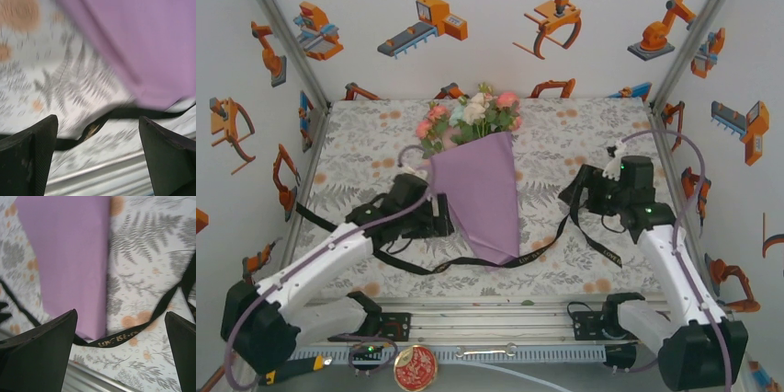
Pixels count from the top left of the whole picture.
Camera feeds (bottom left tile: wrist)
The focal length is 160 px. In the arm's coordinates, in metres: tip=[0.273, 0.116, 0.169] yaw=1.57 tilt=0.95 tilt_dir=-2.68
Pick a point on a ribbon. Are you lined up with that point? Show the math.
Ribbon: pixel (195, 266)
Spot straight below the gripper: (168, 300)
Error right in the image ≈ 0.042 m
Error up in the image ≈ 0.058 m
Image right, in the arm's axes = (cos(yaw), sin(yaw)) = (cos(1.57), sin(1.57)) = (0.001, 1.000)
Image up, in the arm's axes = (-sin(yaw), cos(yaw)) = (-1.000, 0.001)
Move = error right × image right + error up × image up = 0.042 × (0.001, 1.000) + 0.058 × (-1.000, 0.001) = (-0.058, 0.042) m
Target = tip + move = (0.273, 0.116) + (-0.058, 0.042) = (0.215, 0.158) m
Length of the move = √((-0.058)² + 0.042²) = 0.072 m
Lined up (within 0.02 m)? 0.072 ≥ 0.02, so no
